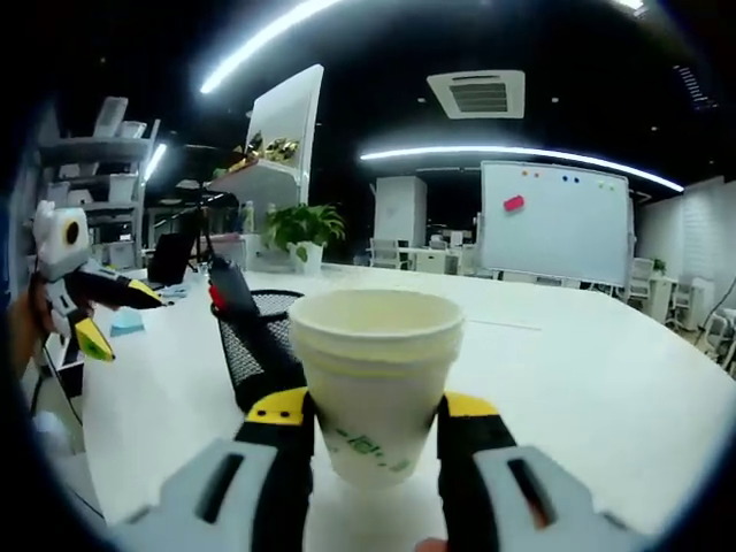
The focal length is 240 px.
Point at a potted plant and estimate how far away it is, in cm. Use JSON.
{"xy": [300, 229], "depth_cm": 91.0}
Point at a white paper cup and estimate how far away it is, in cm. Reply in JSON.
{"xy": [376, 350], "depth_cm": 6.5}
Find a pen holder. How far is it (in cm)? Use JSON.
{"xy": [254, 380], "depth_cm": 16.3}
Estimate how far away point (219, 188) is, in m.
1.301
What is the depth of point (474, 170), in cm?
505.5
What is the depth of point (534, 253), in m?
1.050
